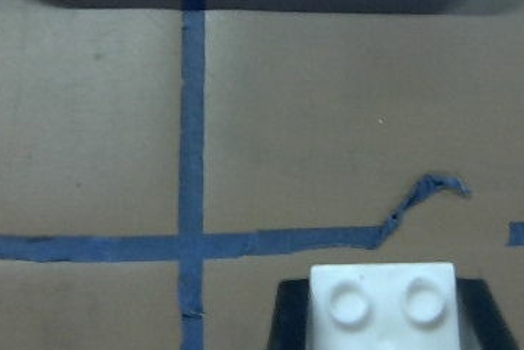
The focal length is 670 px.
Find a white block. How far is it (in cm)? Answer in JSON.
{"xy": [382, 327], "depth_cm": 14.3}
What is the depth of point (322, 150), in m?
0.293
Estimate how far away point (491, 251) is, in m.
0.287
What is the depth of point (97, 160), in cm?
27.9
